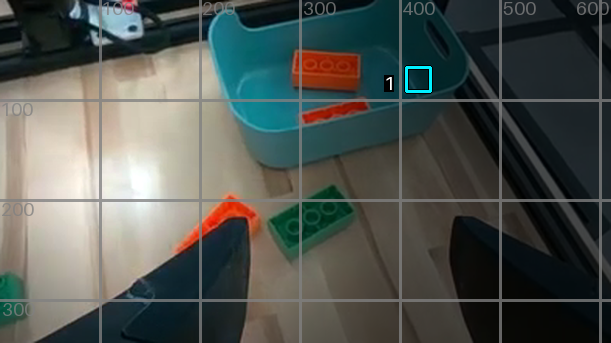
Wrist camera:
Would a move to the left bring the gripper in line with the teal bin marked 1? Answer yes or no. no
